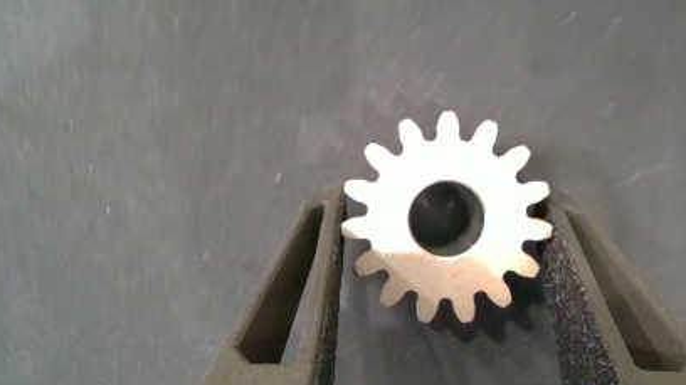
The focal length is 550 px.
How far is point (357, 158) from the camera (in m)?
0.140
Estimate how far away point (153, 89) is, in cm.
13.9
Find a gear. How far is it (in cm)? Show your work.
Pixel: (444, 268)
Endpoints: (443, 297), (451, 111)
Span in pixels = √((451 − 443)² + (297 − 111)²) = 186 px
Real span ≈ 3.9 cm
Distance = focal length × real span ÷ span in pixels = 550 × 3.9 ÷ 186 = 11.5 cm
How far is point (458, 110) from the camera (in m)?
0.139
